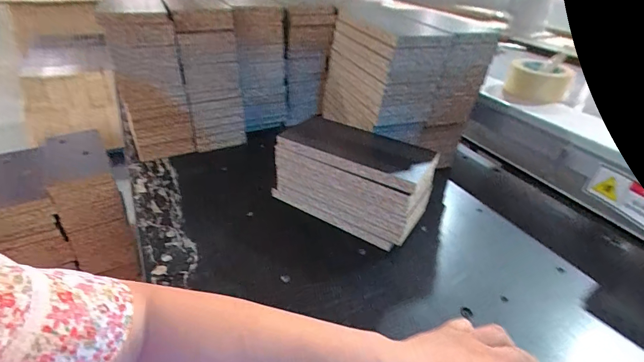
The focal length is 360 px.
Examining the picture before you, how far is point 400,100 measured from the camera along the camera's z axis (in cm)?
51.3

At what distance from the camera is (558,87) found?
26.24 inches

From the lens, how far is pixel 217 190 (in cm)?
55.2

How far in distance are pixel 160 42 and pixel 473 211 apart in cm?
51.7

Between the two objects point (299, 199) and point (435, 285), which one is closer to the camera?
point (435, 285)

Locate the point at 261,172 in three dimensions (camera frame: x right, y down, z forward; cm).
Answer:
(-9.8, -1.4, 58.1)

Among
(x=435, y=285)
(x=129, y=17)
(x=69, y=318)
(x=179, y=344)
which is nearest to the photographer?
(x=69, y=318)

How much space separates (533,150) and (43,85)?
2.04 m

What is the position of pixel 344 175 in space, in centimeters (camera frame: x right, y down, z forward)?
(2.8, -0.6, 44.6)

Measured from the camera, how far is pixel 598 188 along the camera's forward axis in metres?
0.52

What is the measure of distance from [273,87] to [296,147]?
0.902 feet

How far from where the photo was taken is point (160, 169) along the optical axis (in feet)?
1.92

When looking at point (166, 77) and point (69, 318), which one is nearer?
point (69, 318)

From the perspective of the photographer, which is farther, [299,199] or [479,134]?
[479,134]

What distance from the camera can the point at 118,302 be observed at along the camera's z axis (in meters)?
0.25

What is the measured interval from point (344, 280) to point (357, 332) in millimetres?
131

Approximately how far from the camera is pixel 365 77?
1.688 ft

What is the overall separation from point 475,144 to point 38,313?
2.051ft

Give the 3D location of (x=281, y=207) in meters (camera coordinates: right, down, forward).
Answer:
(-0.058, 0.039, 0.522)

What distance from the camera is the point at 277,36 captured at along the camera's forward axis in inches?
27.15

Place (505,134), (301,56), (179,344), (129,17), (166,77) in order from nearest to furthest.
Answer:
1. (179,344)
2. (129,17)
3. (166,77)
4. (505,134)
5. (301,56)

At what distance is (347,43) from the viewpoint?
534 millimetres

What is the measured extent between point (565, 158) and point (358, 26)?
1.288 feet
